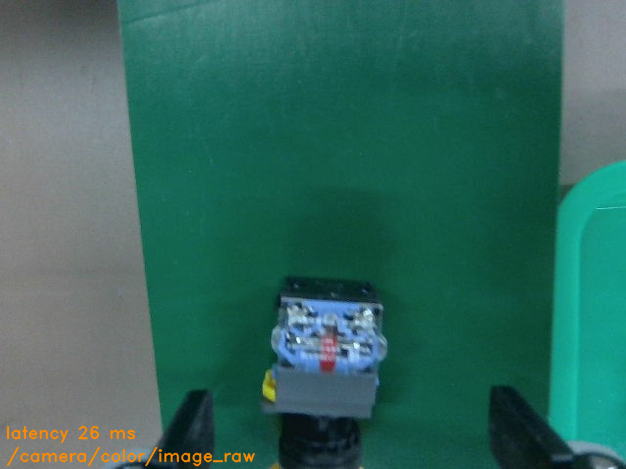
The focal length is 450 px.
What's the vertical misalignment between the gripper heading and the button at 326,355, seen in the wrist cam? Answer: 2.1 cm up
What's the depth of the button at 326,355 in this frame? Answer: 14.4 cm
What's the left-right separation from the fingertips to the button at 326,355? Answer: 0.8 cm left
